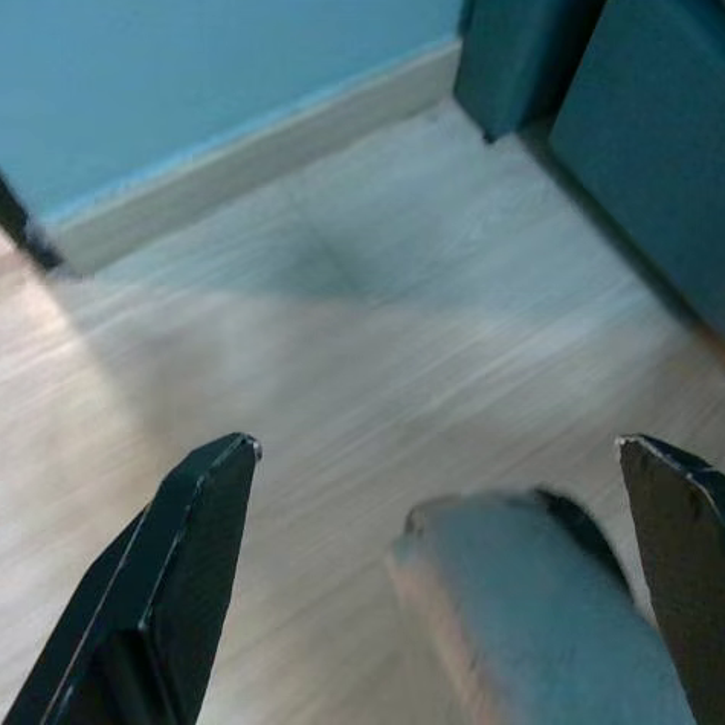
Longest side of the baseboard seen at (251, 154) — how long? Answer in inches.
Around 16.8 in, longest side.

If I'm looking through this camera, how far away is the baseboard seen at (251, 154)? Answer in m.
Its depth is about 0.586 m.

